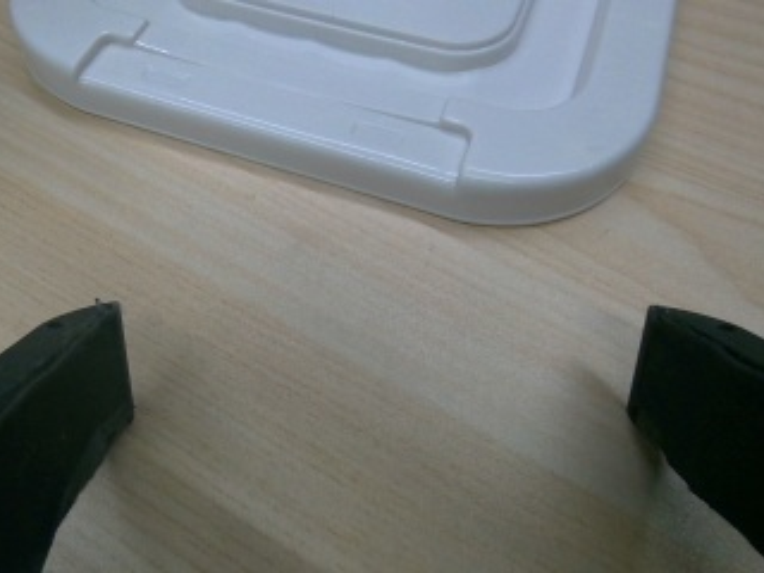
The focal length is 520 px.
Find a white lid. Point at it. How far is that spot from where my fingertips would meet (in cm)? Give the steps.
Where the fingertips would meet: at (374, 316), depth ≈ 11.2 cm
White lid: at (545, 153), depth ≈ 10.8 cm
Forward = object depth - fingertip depth = 10.8 - 11.2 = -0.4 cm
Right of the fingertips ≈ 3.6 cm
Down from the fingertips ≈ -3.4 cm
Distance = √(forward² + right² + down²) = √((-0.4)² + 3.6² + (-3.4)²) = 5.0 cm
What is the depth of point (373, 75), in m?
0.129
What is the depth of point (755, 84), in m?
0.136
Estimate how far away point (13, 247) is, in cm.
11.3
